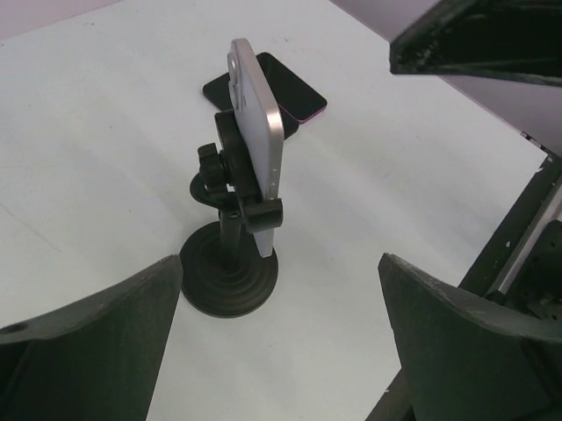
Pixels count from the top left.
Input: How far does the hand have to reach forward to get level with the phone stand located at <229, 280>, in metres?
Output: Around 0.10 m.
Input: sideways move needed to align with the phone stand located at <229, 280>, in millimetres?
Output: Left 57 mm.
